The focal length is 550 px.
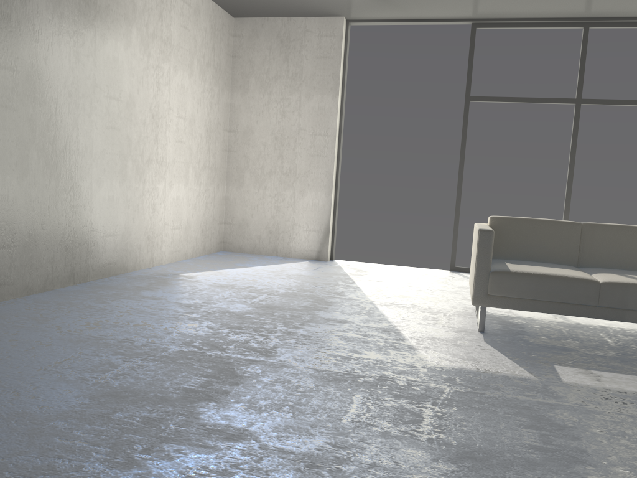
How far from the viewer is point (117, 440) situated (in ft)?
5.24

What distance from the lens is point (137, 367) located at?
7.27 feet

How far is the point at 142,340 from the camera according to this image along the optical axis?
259 cm

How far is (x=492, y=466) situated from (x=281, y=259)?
428 centimetres

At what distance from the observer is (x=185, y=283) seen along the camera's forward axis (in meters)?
4.06

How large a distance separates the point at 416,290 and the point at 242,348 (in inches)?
85.5

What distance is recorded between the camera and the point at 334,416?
1866 mm

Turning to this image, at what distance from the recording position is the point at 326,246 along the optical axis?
19.0 ft

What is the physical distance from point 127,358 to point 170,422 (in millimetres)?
668

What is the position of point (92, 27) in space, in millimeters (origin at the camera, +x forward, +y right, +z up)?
(3695, -1515, 1419)

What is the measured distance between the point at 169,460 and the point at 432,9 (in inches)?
191

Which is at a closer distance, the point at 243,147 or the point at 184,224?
the point at 184,224

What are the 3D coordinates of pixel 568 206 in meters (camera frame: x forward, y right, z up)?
(5.34, 2.42, 0.32)

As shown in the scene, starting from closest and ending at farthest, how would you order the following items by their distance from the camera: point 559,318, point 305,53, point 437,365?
point 437,365
point 559,318
point 305,53

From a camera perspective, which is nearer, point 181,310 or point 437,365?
point 437,365

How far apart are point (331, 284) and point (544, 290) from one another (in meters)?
1.81

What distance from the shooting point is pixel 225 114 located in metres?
5.87

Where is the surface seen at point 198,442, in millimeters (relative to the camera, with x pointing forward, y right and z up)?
(1617, -353, -595)

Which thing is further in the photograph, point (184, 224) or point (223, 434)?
point (184, 224)

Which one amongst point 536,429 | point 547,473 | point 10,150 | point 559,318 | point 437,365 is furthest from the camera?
point 559,318

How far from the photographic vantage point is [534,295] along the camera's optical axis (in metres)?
3.05

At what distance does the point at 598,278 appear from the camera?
3.07 meters

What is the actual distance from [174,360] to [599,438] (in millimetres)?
1630
